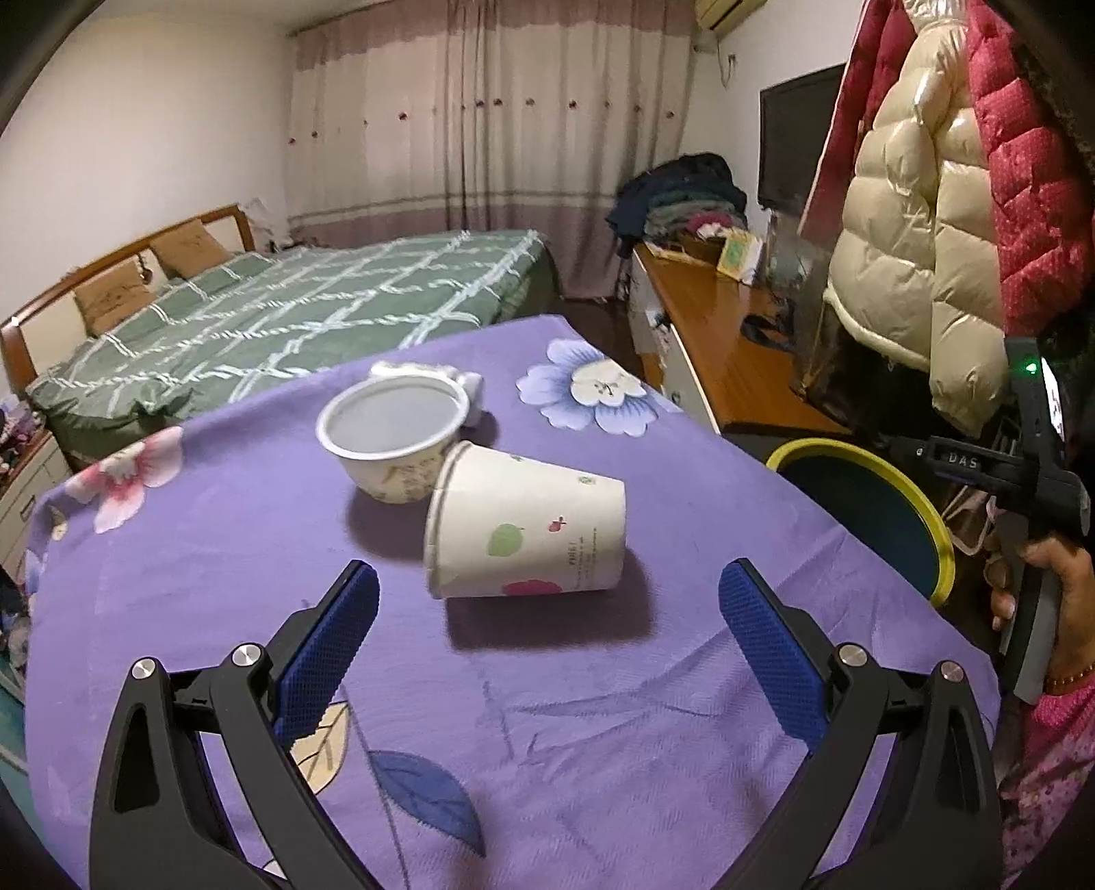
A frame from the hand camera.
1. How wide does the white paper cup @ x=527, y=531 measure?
9 cm
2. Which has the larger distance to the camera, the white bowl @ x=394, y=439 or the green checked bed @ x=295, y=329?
the green checked bed
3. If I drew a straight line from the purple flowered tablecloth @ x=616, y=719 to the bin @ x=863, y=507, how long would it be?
43 cm
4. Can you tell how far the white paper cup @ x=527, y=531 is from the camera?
18 cm
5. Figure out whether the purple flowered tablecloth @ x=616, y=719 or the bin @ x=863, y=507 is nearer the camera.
the purple flowered tablecloth
